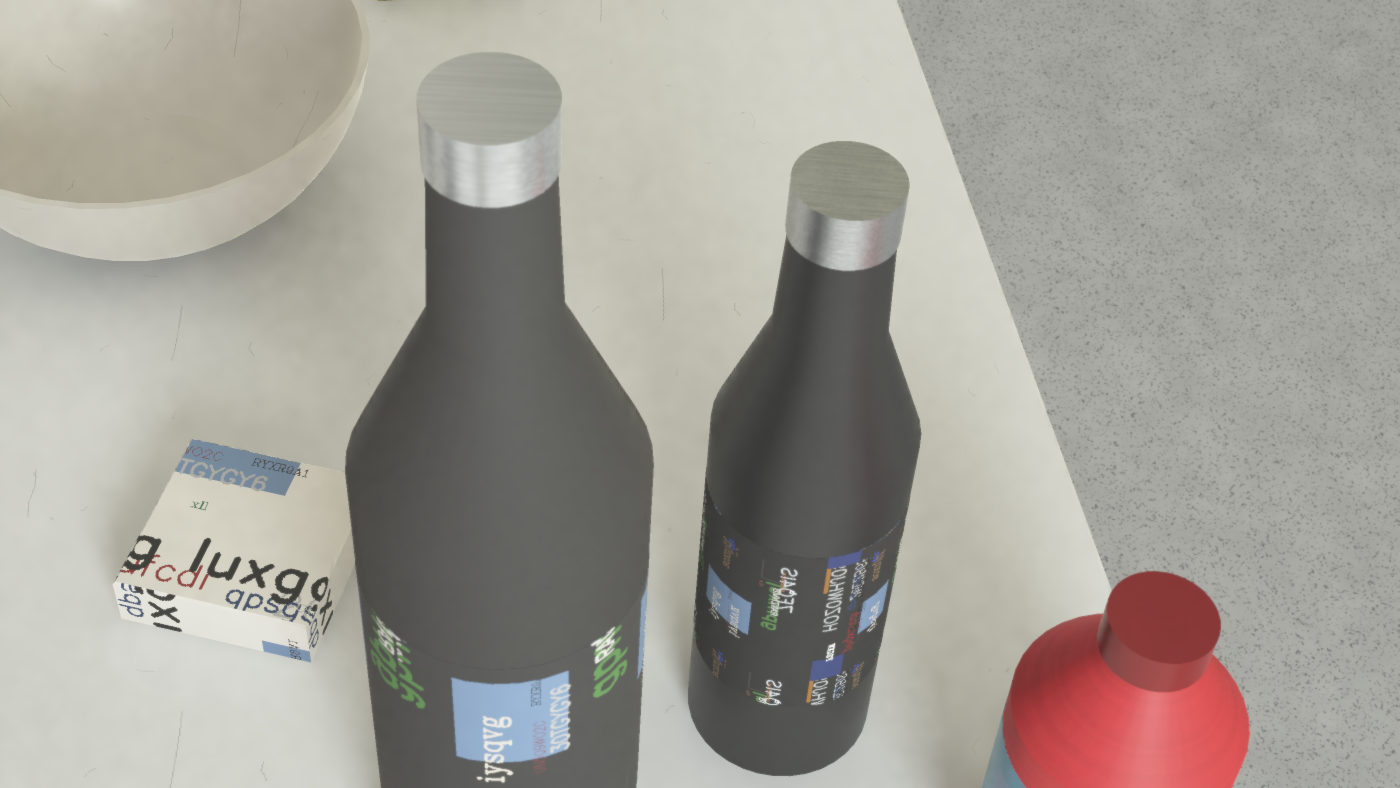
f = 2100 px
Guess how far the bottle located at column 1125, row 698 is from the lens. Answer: 55.4 cm, roughly.
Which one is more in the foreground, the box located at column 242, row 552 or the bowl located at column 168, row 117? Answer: Should be the box.
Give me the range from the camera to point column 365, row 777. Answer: 66.9 cm, roughly.
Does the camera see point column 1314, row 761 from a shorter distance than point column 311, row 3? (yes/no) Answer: No.
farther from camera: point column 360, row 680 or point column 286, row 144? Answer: That would be point column 286, row 144.
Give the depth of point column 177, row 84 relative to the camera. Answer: 87.9 cm, roughly.
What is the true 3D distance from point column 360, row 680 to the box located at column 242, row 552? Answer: Close to 5.9 cm.
